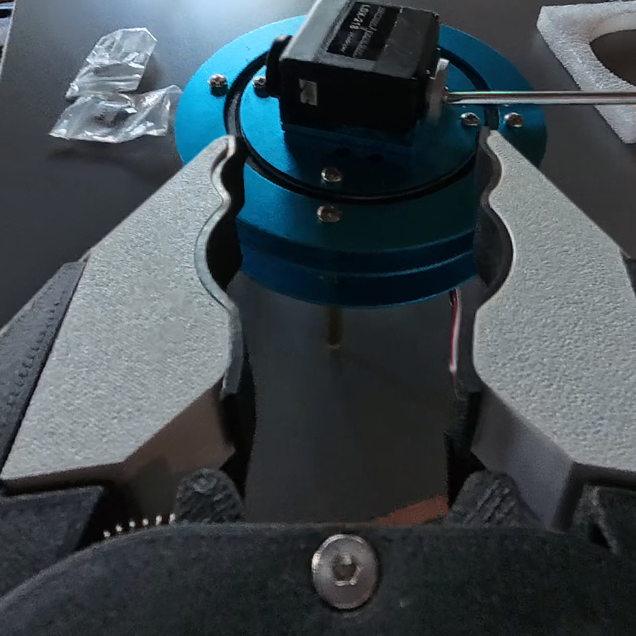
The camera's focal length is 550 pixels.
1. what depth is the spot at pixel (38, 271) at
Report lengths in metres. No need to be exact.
0.24 m
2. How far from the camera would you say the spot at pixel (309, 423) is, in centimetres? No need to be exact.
20 cm
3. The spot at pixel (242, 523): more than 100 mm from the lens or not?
no
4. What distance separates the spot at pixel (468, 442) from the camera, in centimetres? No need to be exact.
8 cm
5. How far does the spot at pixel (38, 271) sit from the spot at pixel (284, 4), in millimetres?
232 mm
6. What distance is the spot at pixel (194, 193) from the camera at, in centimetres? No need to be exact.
11 cm
